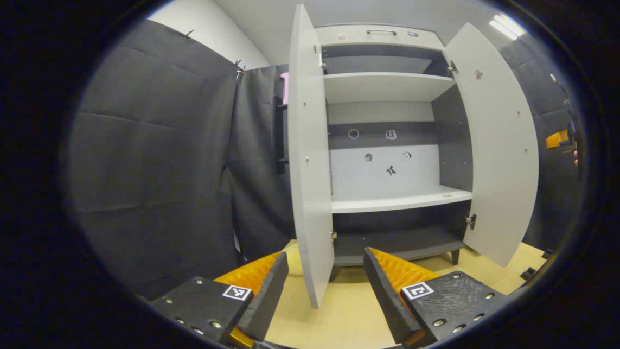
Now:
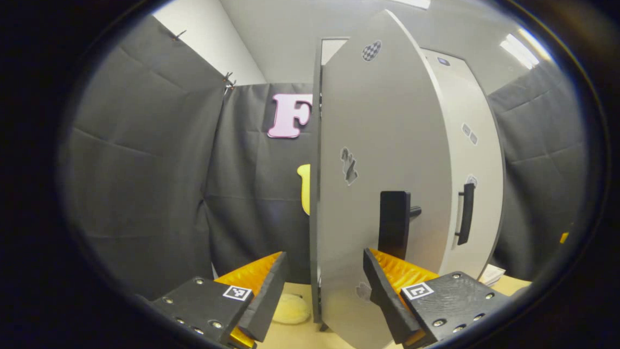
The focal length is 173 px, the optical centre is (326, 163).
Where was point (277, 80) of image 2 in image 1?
[281, 61]
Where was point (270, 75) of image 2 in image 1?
[274, 58]
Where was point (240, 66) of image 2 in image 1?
[246, 53]
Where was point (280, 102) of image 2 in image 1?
[287, 79]
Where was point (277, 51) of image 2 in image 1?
[278, 36]
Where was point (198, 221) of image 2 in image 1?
[221, 183]
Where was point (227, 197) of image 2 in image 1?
[247, 160]
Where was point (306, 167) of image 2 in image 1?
hidden
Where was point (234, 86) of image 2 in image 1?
[244, 70]
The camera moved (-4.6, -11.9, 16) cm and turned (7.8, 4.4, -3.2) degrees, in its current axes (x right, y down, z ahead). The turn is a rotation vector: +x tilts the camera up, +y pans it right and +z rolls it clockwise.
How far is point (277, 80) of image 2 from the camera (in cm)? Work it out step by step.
In image 1: (281, 61)
Lens distortion: too large to triangulate
Estimated depth ≈ 294.9 cm
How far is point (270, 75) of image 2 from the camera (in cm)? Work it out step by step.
In image 1: (274, 58)
Lens distortion: too large to triangulate
Estimated depth ≈ 277.0 cm
